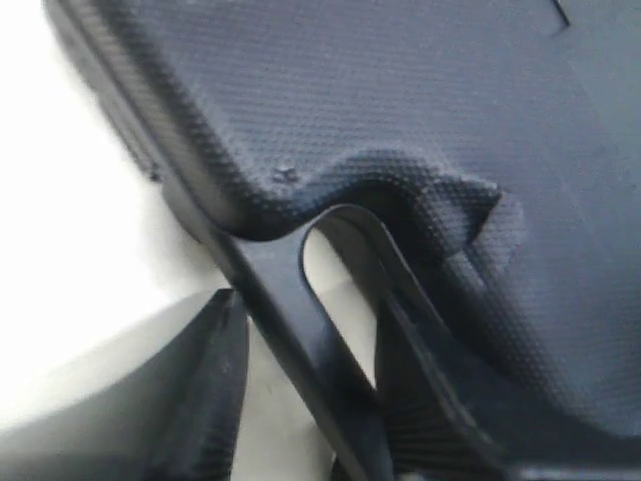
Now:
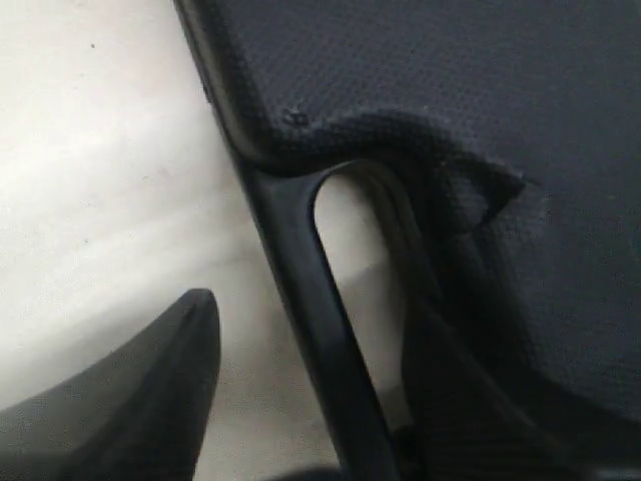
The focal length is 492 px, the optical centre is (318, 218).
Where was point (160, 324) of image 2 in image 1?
on the gripper
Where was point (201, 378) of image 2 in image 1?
on the gripper
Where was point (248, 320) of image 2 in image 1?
out of view
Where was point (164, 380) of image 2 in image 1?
on the gripper
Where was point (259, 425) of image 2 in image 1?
out of view
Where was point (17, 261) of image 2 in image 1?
out of view
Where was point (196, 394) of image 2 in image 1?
on the gripper
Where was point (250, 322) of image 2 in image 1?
out of view
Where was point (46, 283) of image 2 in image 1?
out of view
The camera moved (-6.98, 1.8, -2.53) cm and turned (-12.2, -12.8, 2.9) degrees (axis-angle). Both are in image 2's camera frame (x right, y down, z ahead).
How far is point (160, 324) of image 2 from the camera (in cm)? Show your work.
Same point in image 1: it moves with the camera, so can't triangulate
Estimated depth ~ 9.5 cm
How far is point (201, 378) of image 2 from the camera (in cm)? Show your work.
Same point in image 1: it moves with the camera, so can't triangulate
Estimated depth ~ 10.3 cm
